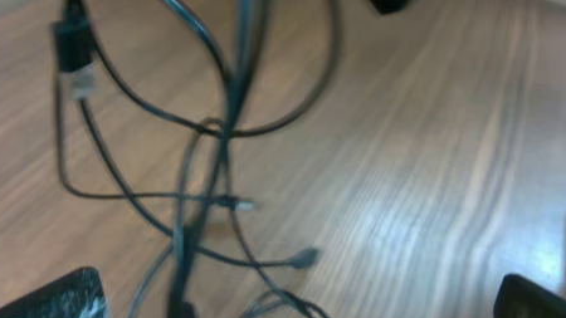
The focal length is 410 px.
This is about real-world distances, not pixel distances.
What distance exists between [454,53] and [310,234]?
361mm

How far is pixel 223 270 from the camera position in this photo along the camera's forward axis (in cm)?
34.1

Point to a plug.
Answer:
(72, 45)

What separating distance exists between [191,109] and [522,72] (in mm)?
445

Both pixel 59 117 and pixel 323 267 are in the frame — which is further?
pixel 59 117

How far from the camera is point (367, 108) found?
475 mm

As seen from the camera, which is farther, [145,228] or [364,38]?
[364,38]

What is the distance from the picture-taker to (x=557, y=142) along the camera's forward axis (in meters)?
0.461

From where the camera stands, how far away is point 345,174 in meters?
0.412

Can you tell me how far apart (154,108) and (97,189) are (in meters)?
0.105

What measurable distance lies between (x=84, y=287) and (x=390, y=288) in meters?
0.294

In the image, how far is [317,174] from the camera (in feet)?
1.345

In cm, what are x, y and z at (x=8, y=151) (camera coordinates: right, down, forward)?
(-26.5, -0.8, 40.6)

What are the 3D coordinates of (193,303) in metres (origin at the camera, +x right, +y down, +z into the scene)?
(-0.070, 0.112, 0.324)

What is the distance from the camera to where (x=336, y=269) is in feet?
1.140

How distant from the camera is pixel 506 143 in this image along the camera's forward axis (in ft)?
1.488

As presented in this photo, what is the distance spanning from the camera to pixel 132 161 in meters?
0.407

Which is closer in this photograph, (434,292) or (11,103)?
(434,292)
